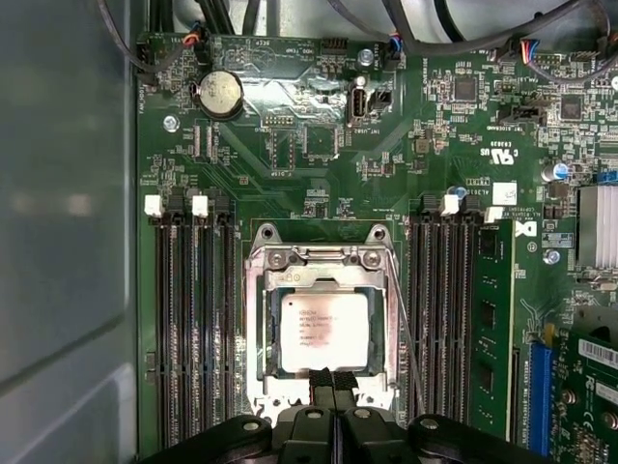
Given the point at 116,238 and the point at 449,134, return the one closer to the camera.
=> The point at 116,238
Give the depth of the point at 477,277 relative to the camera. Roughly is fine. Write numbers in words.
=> Seven inches
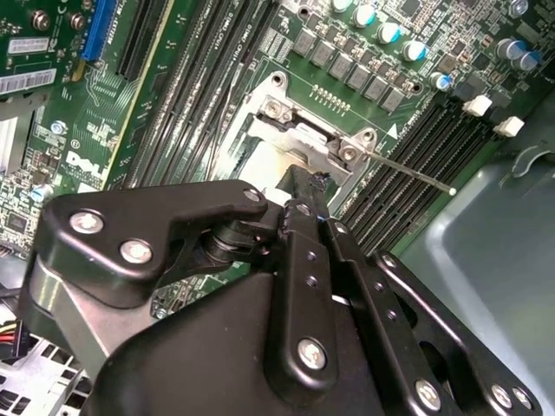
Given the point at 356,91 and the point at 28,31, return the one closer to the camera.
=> The point at 28,31
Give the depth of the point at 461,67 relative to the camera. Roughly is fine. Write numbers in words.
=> Six inches
